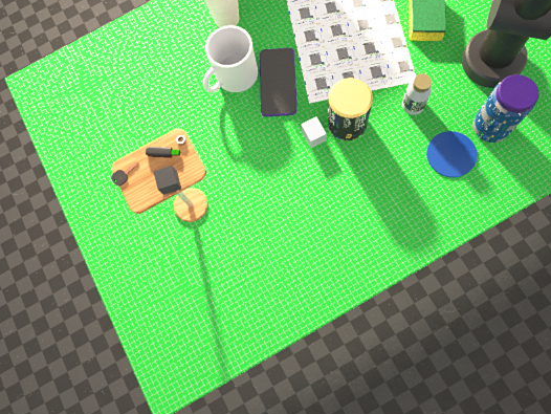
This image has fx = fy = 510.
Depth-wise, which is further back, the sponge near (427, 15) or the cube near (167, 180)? The sponge.
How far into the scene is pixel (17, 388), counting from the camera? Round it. 169 cm.
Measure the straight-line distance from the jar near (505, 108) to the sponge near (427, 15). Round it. 27 cm.
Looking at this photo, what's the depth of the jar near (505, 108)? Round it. 81 cm.
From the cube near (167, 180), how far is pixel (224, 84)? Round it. 34 cm.
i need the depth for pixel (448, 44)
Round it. 99 cm.
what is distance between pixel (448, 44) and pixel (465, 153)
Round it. 23 cm.
